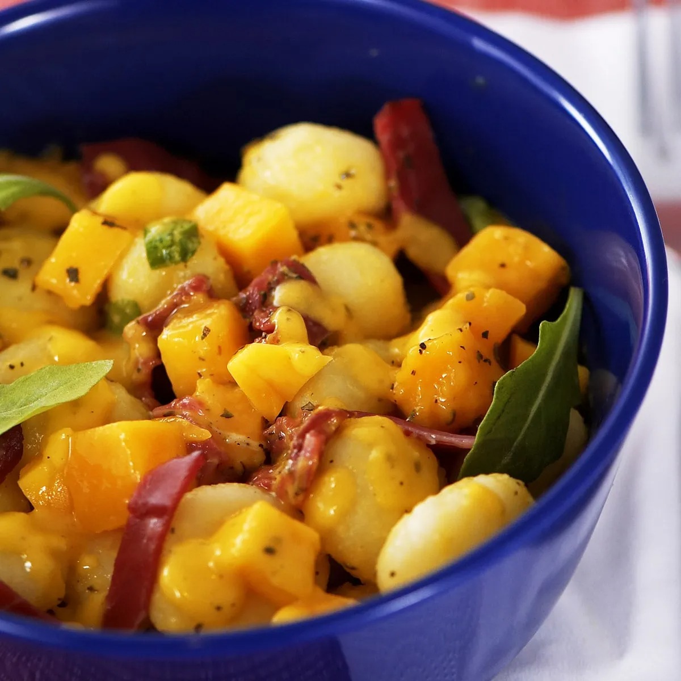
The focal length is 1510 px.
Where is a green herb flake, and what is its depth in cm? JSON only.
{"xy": [532, 404], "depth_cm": 30.9}
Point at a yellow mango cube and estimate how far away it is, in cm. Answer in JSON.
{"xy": [511, 268], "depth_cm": 34.3}
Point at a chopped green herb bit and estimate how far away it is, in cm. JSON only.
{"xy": [171, 242], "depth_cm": 34.0}
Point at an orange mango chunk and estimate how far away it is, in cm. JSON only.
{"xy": [116, 467], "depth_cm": 29.9}
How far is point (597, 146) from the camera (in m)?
0.329
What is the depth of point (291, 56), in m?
0.379
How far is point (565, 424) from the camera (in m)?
0.314
